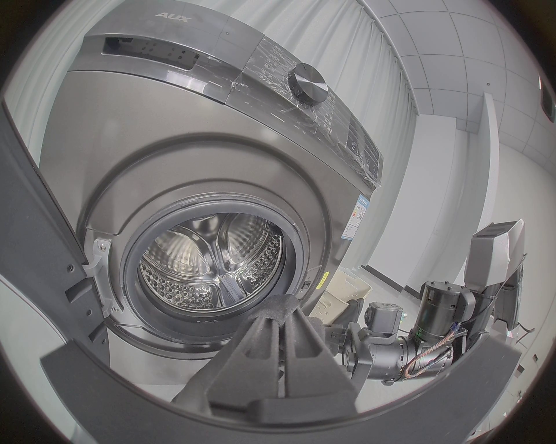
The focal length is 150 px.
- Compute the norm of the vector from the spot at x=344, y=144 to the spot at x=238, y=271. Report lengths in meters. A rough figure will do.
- 0.54 m.
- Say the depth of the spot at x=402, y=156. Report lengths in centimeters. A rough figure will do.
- 161 cm.
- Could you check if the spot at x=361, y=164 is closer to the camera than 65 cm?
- Yes.
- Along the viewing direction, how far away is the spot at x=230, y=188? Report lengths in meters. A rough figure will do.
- 0.18 m.
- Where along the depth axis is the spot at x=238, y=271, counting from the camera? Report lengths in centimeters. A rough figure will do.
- 57 cm.
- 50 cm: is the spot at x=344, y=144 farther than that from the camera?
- No.
